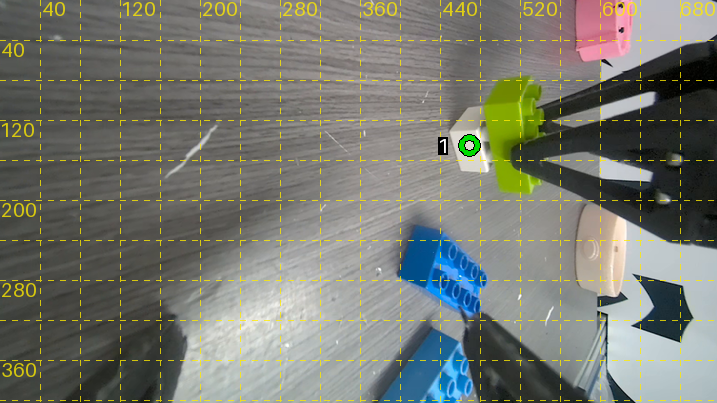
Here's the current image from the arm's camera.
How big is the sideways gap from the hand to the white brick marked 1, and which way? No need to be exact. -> 10 cm right.
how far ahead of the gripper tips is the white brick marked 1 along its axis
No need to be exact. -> 12 cm.
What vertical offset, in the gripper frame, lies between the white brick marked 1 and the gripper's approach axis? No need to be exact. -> 1 cm up.
